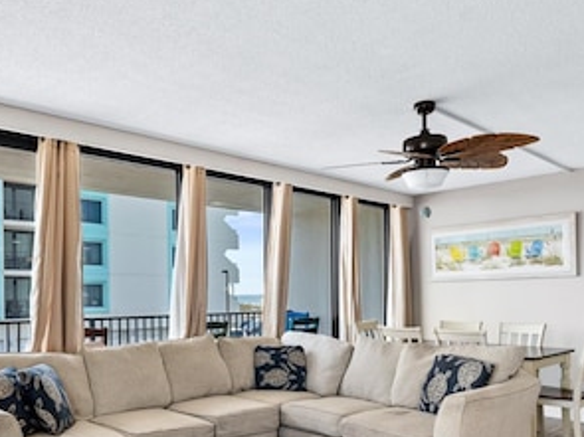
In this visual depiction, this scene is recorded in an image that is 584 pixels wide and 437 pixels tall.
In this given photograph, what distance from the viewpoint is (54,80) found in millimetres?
3050

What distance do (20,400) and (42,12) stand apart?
6.26ft

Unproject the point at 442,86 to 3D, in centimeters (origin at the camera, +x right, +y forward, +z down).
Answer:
(86, 336, -75)

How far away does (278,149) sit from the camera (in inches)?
185

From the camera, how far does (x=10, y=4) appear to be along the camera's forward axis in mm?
2253

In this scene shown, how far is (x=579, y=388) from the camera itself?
417 cm

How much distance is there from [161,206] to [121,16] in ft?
10.6

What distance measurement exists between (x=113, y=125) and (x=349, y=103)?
1711 millimetres

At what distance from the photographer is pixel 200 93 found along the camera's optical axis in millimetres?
3365

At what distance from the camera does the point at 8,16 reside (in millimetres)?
2346

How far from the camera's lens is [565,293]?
18.0ft

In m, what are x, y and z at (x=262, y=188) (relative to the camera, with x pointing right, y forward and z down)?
(-0.33, 5.40, -0.27)

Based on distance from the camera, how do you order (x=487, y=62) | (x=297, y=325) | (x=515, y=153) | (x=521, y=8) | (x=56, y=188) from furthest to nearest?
(x=297, y=325) → (x=515, y=153) → (x=56, y=188) → (x=487, y=62) → (x=521, y=8)

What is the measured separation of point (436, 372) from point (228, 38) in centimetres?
232

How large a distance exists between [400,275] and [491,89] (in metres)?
3.31

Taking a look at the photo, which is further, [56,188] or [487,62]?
[56,188]

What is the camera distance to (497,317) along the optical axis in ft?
19.4

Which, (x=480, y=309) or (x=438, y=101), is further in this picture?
(x=480, y=309)

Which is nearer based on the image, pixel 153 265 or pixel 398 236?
pixel 153 265

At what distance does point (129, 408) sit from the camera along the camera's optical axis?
3298mm

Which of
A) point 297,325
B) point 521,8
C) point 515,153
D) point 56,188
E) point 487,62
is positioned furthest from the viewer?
point 297,325

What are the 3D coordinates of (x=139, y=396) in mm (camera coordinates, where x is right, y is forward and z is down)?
(-1038, 3381, 1212)

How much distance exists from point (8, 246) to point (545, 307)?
5.21 meters
